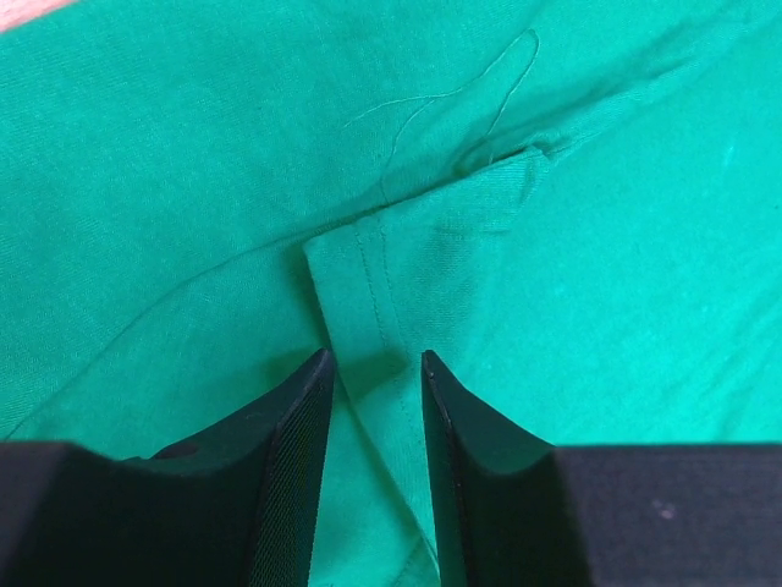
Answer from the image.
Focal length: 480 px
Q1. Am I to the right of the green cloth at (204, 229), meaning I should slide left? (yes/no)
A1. Yes

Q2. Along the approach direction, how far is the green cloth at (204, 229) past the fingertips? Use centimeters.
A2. 2.0 centimeters

